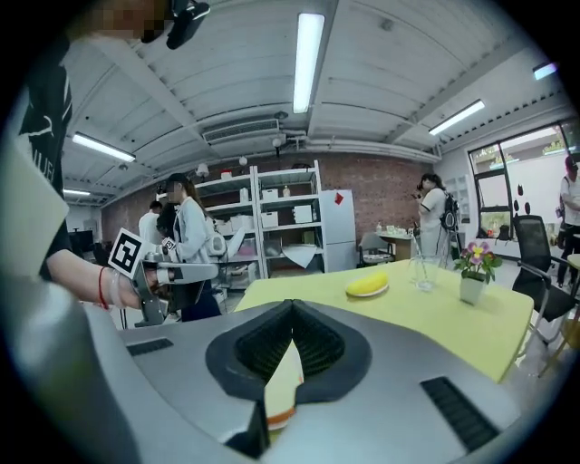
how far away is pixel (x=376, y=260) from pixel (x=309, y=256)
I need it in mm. About 1002 mm apart.
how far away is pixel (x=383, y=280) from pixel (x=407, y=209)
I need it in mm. About 3634 mm apart.
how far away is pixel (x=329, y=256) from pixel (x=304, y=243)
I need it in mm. About 514 mm apart.
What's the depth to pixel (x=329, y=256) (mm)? Pixel (x=329, y=256) sits about 2187 mm away.
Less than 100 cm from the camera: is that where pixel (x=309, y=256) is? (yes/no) no
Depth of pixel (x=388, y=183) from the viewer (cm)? The depth is 274.2 cm.
